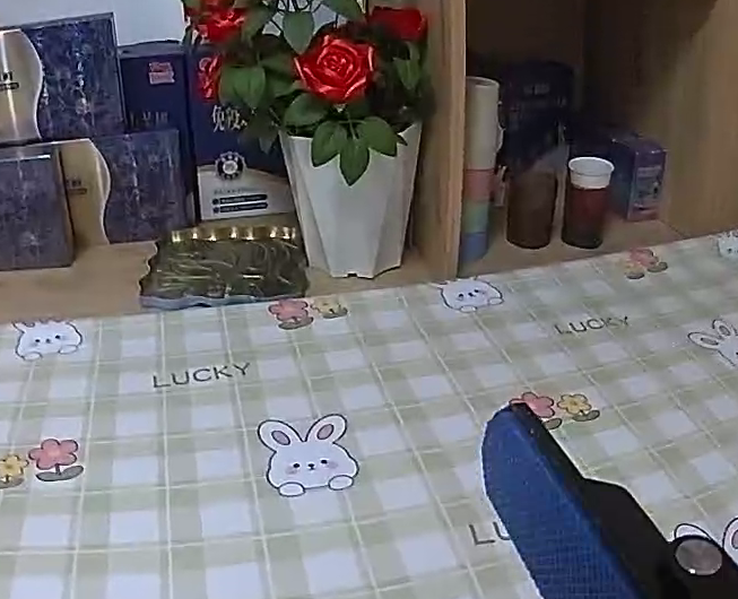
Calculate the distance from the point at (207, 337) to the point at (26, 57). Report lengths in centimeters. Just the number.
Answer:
44.7
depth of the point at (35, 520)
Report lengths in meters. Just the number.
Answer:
0.459
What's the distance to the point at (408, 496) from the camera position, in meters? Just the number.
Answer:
0.515
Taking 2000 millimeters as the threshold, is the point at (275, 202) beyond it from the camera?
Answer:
nope
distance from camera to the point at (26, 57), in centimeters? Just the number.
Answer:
77.4
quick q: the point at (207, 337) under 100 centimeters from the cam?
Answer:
yep
